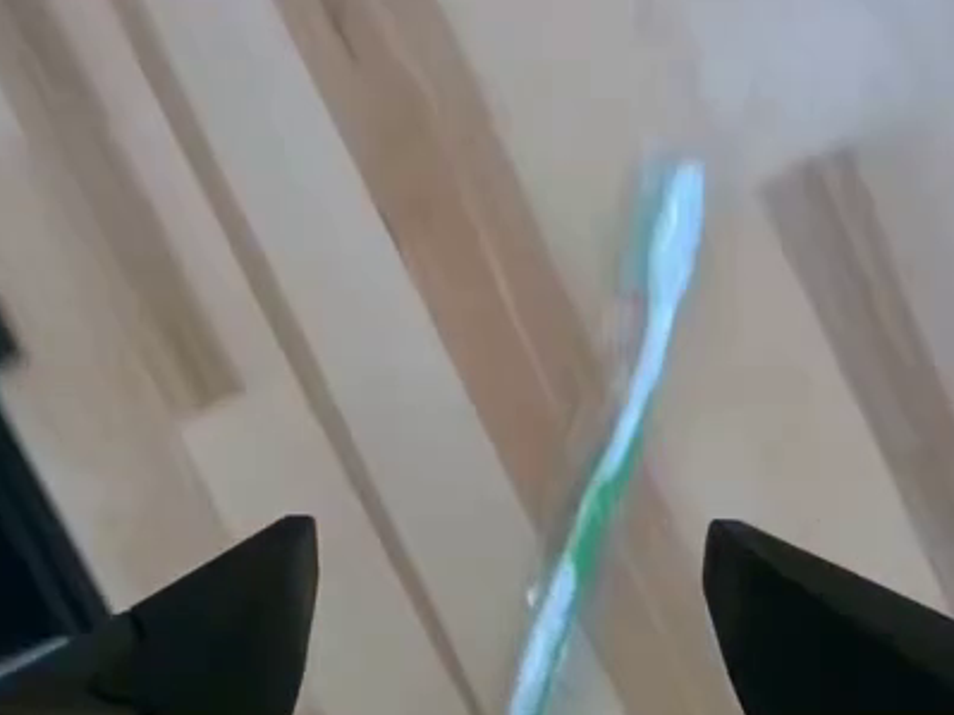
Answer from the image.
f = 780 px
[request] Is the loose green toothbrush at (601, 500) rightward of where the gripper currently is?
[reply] Yes.
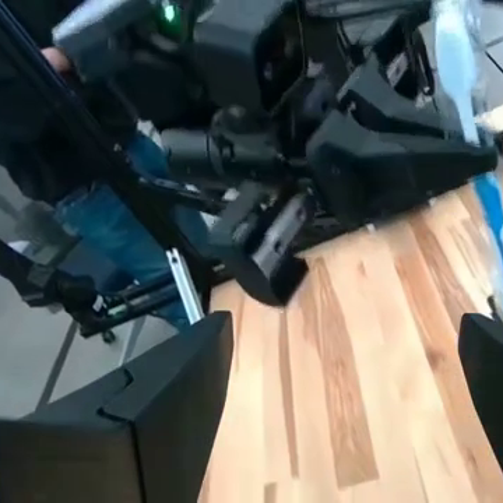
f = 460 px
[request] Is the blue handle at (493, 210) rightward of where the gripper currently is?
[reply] Yes.
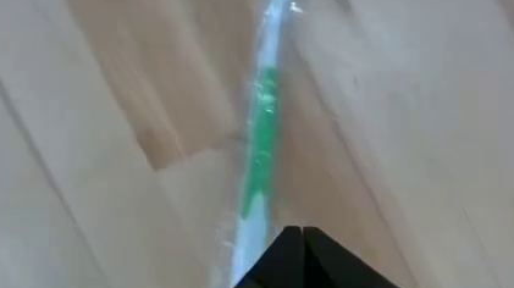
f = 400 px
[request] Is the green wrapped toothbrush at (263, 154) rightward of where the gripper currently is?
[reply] No.
